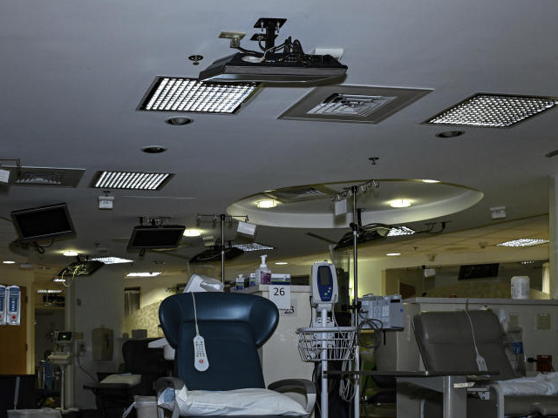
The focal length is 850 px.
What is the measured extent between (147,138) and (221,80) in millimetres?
2569

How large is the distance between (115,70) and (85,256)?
1012 cm

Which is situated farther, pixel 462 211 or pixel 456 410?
pixel 462 211

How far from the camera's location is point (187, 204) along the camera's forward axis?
10541 millimetres

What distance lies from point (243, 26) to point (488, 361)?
3150mm

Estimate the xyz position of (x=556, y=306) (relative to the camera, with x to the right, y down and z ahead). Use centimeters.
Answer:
(257, 90, 803)

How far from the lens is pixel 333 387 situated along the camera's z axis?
21.0 ft

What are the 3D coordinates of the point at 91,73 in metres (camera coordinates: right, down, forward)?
(-1.21, -0.88, 5.43)

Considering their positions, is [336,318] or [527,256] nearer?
[336,318]

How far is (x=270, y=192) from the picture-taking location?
36.0 ft

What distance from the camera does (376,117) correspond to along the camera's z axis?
658 centimetres

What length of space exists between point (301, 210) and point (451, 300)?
5186mm

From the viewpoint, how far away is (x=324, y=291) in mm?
5324

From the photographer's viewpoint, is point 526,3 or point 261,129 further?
point 261,129

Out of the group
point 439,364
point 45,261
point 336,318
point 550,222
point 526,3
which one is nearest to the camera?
point 526,3

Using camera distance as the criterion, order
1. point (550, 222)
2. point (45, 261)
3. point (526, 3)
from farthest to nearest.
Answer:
point (45, 261) → point (550, 222) → point (526, 3)

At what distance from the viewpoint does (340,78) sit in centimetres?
555

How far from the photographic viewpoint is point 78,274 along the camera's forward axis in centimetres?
1511

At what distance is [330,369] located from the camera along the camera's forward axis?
6.07 meters

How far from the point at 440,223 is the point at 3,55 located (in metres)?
8.46

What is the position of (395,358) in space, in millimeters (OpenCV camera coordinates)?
(984, 1267, 7278)

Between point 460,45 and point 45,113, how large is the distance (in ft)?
10.2

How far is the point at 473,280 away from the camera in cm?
1749
